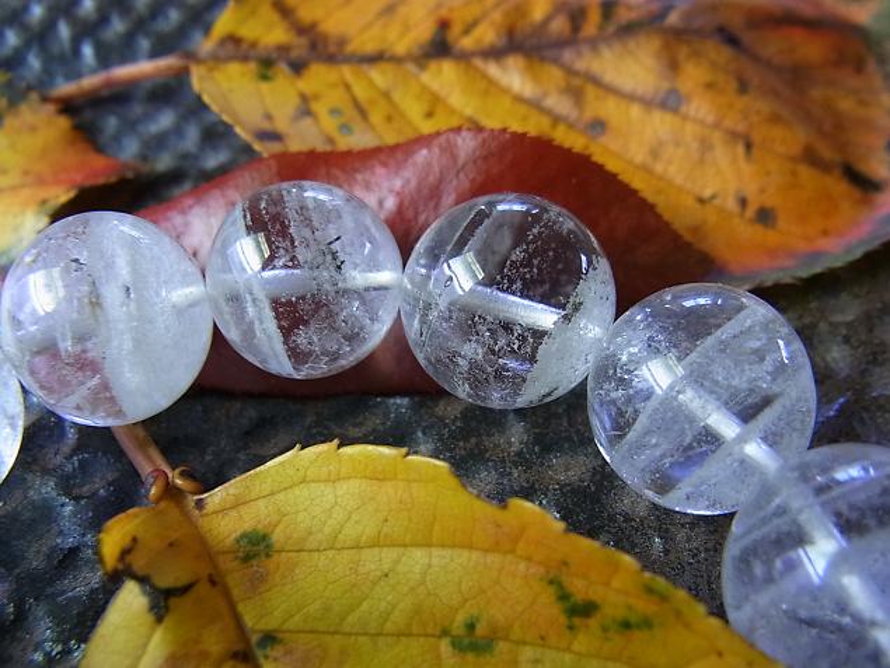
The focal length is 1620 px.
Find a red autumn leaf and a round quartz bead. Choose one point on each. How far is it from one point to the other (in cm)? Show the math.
Red autumn leaf: at (415, 210), depth ≈ 8.0 cm
Round quartz bead: at (700, 397), depth ≈ 7.2 cm
Offset in the image plane ≈ 1.6 cm
Depth offset = 8.0 − 7.2 = 0.8 cm
Straight-line distance = √(offset in the image plane² + depth offset²) = √(1.6² + 0.8²) = 1.8 cm
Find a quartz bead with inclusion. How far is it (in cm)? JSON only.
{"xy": [506, 300], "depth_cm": 7.3}
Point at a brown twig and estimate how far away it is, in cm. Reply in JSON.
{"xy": [121, 77], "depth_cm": 9.1}
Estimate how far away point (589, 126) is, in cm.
8.4
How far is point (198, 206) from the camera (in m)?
0.081
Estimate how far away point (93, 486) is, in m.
0.078
